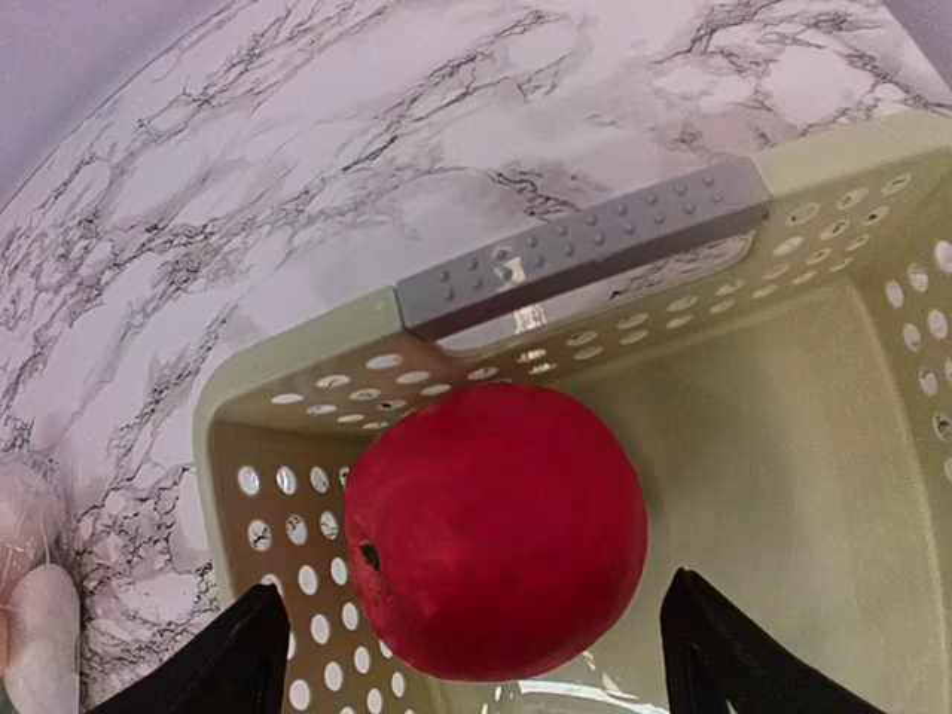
Of the red fruit near (497,519) and the basket near (745,311), the more distant from the viewpoint is the basket.
A gripper closing on the grey handle near (682,214) needs an opening of about 14 mm.
The photo places the grey handle near (682,214) at a depth of 90 mm.
